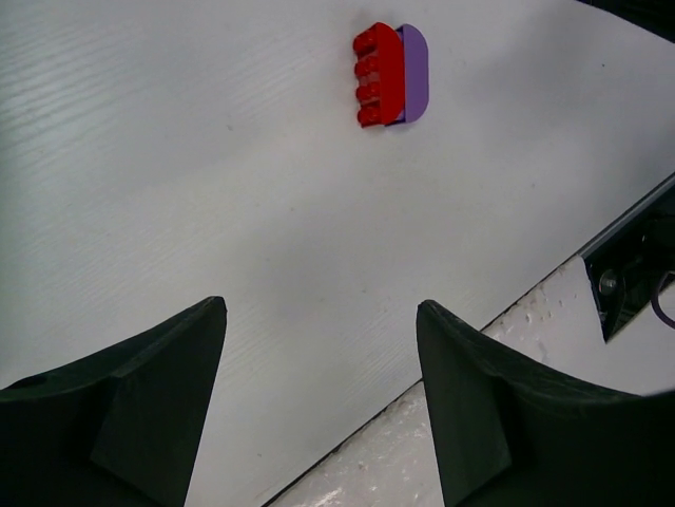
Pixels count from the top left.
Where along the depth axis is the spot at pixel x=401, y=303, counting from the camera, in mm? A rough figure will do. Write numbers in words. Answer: three hundred forty-seven millimetres
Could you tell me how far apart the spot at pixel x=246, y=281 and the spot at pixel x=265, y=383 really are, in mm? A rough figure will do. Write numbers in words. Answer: eighty-two millimetres
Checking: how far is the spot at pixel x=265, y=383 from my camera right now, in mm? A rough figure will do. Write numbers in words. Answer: three hundred twelve millimetres
